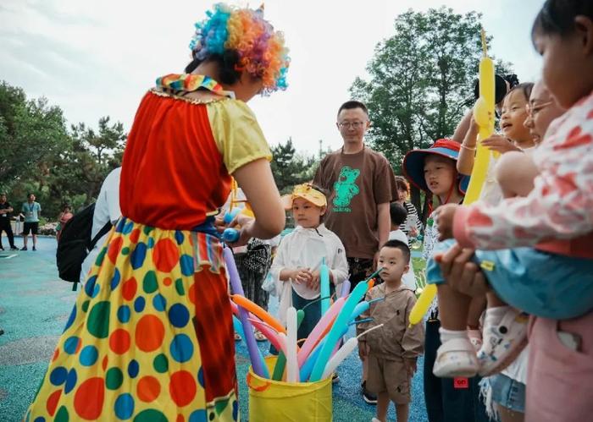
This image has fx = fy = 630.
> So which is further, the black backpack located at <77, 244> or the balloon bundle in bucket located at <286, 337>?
Comparing the black backpack located at <77, 244> with the balloon bundle in bucket located at <286, 337>, the object at greater depth is the black backpack.
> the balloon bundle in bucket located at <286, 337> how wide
The balloon bundle in bucket located at <286, 337> is approximately 1.9 ft in width.
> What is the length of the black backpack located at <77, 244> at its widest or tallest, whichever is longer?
Lengthwise, the black backpack located at <77, 244> comes in at around 1.2 ft.
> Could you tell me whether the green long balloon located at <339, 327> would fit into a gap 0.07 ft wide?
No
